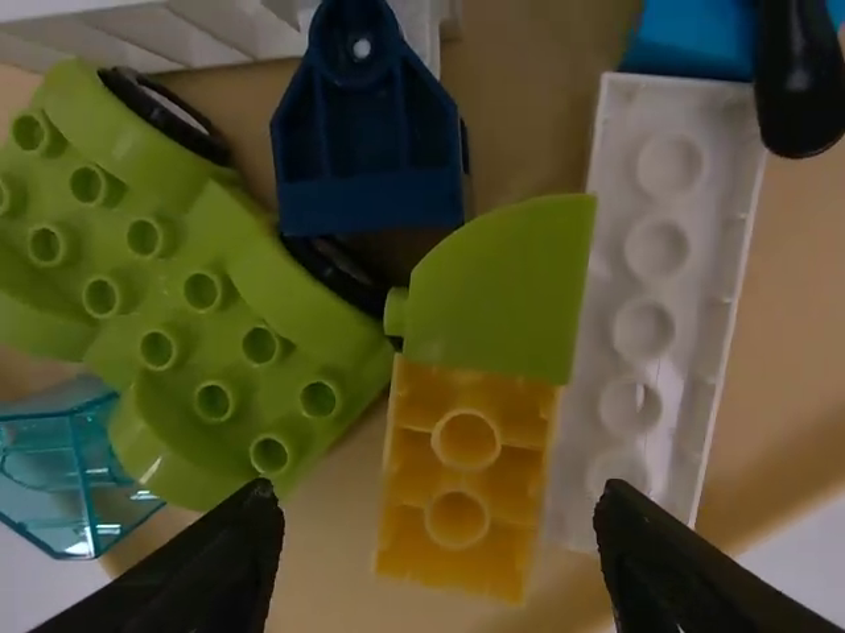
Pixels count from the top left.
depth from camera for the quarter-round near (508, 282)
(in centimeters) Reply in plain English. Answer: I'd estimate 8.7 cm.
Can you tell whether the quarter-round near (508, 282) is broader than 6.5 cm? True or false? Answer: false
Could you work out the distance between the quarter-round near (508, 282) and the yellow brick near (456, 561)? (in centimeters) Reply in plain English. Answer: Around 5.4 cm, point to point.
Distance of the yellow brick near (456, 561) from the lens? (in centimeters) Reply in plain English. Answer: About 9.8 cm.
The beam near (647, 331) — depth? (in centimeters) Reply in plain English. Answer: Approximately 10.5 cm.
